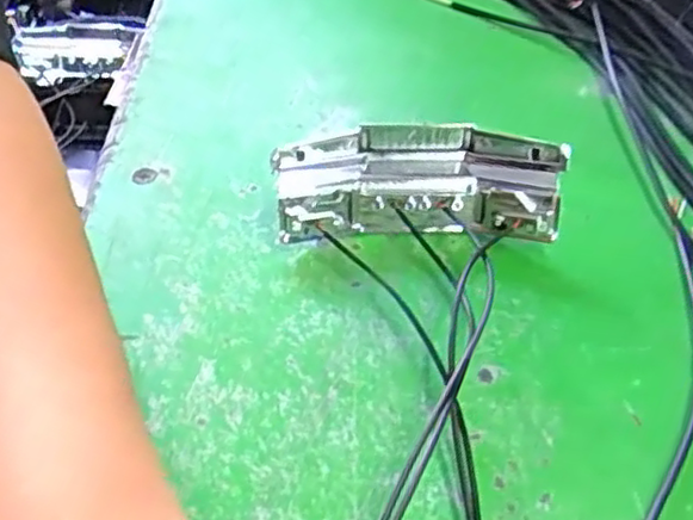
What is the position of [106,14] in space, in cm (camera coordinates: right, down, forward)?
(-18.7, -19.1, 61.8)

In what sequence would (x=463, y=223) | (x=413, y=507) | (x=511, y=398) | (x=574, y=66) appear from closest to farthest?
(x=413, y=507) < (x=511, y=398) < (x=463, y=223) < (x=574, y=66)

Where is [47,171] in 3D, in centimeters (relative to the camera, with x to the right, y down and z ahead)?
(-8.2, -2.4, 21.7)

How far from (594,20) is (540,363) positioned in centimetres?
20.1

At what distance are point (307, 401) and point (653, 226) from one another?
0.467ft

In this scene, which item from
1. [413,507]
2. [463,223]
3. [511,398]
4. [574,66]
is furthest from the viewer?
[574,66]

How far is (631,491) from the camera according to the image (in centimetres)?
21.9

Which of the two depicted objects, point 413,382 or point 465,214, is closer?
point 413,382

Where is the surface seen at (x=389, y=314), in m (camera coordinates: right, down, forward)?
(0.014, 0.018, 0.260)

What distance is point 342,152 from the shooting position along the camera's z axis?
0.948 ft

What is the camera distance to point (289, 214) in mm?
275

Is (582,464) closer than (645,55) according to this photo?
Yes

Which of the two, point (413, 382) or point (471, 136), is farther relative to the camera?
point (471, 136)

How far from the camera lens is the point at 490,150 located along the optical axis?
28.1 centimetres

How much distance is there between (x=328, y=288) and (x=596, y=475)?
0.338 feet

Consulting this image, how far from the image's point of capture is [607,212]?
298 millimetres

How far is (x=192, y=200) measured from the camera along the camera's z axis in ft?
0.987

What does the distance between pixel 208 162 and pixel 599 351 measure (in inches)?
6.42

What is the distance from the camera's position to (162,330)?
25.9 cm

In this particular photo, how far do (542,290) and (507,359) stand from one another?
0.032m

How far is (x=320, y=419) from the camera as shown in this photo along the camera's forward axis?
0.770 ft

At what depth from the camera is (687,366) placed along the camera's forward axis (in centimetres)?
24.7

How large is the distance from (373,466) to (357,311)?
0.057m
